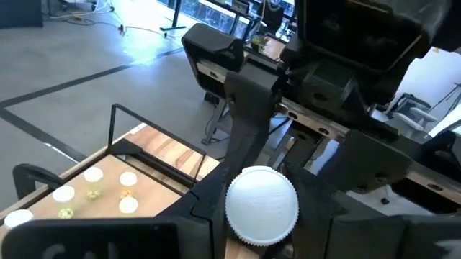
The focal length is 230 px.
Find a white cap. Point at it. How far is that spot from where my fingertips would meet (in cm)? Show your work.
Where the fingertips would meet: at (254, 172), depth ~ 11.0 cm
White cap: at (261, 198), depth ~ 8.2 cm
Ahead = object depth - fingertip depth = 8.2 - 11.0 = -2.8 cm
Right of the fingertips ~ 0.0 cm
Down from the fingertips ~ 0.4 cm
Total distance = sqrt(ahead**2 + right**2 + down**2) = sqrt((-2.8)**2 + 0.0**2 + 0.4**2) = 2.8 cm
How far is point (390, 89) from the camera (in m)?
0.114
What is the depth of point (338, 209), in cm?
6.2
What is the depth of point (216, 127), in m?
2.077
